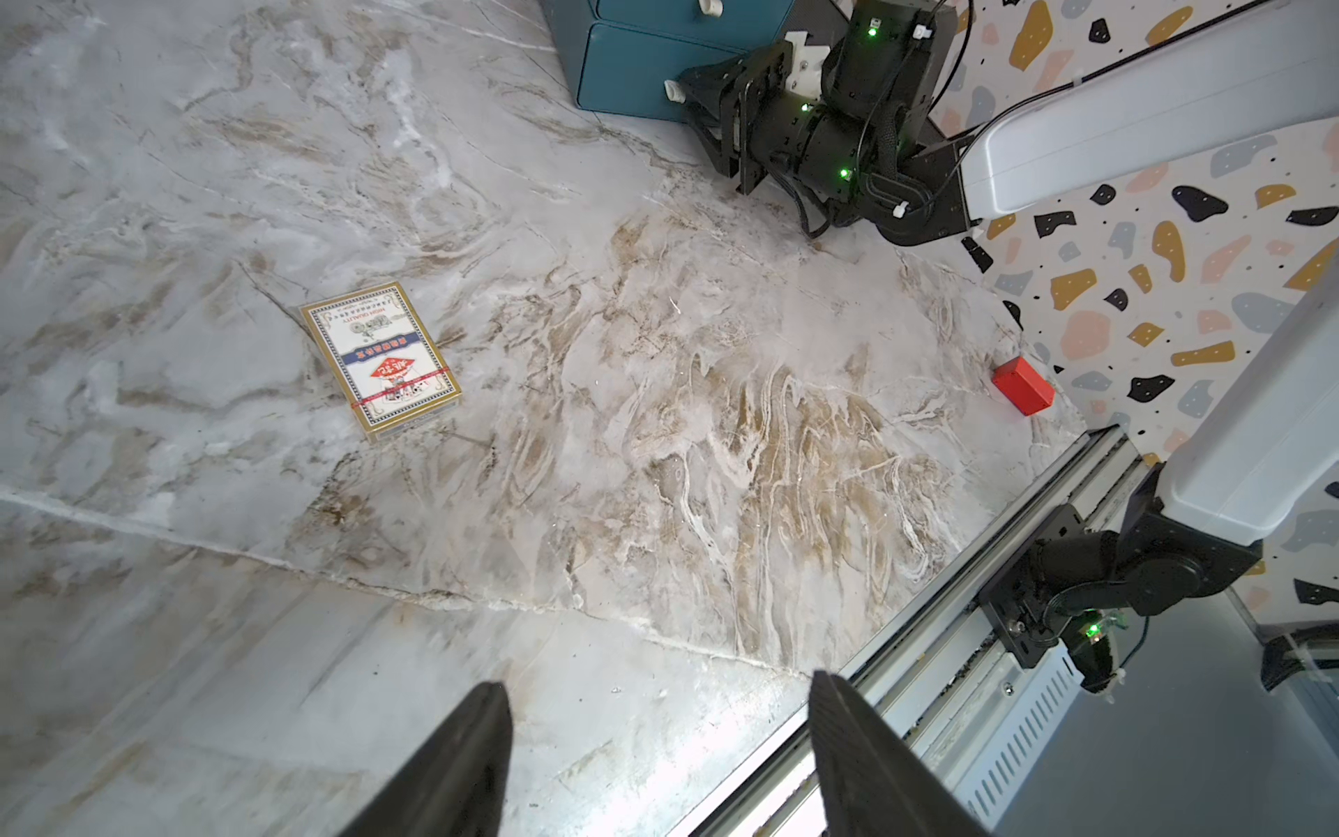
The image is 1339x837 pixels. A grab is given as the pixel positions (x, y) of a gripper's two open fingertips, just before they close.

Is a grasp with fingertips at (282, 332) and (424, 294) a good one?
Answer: Yes

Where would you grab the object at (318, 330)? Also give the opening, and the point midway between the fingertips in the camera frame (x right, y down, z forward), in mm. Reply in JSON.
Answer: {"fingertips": [[317, 389], [446, 340]], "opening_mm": 79, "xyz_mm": [-177, -44, 302]}

